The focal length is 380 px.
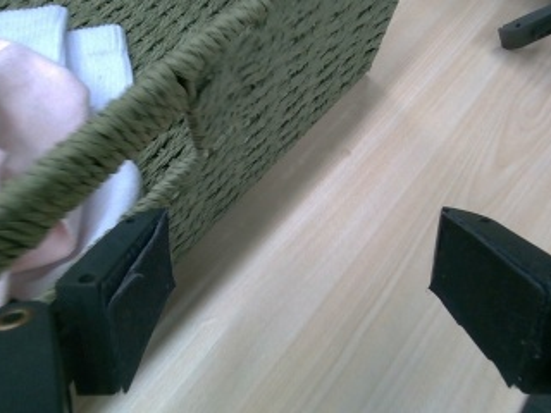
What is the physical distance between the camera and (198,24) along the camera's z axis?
25.0 cm

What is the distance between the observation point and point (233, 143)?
0.152 metres

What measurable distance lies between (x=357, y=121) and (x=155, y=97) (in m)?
0.171

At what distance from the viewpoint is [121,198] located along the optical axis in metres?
0.180

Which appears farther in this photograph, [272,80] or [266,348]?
[266,348]

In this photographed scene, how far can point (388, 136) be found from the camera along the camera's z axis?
0.240 m

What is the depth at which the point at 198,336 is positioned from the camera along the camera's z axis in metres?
0.183

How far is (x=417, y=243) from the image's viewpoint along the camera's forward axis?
0.701ft

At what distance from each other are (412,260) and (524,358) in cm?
14.3

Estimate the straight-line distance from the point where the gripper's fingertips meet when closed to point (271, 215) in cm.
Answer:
9.6

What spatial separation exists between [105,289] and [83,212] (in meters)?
0.118

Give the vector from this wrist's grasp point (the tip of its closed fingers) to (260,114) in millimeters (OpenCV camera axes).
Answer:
(-13, -46, 43)

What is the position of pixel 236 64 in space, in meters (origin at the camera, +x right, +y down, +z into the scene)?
(-0.012, -0.044, 0.116)

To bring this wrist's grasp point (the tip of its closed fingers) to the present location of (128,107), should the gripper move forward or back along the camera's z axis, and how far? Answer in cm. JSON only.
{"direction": "back", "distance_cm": 2.4}

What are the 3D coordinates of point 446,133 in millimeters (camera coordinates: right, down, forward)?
(112, -48, 246)

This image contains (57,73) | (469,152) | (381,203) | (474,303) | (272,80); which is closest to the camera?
(474,303)

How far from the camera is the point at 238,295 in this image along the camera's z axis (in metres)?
0.192

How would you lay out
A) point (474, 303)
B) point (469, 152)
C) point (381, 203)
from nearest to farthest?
point (474, 303)
point (381, 203)
point (469, 152)

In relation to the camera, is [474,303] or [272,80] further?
[272,80]

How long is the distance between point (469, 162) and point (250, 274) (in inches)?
6.12

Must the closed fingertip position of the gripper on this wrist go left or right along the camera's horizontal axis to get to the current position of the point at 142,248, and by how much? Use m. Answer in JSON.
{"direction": "left", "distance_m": 0.036}

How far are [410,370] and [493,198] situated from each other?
0.117m

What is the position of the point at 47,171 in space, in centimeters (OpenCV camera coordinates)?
(-5.1, -0.8, 8.1)

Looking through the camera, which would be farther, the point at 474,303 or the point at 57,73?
the point at 57,73

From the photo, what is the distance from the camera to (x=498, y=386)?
19.0cm

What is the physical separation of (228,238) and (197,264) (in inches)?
0.84

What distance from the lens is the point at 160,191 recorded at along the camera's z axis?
13.1 cm
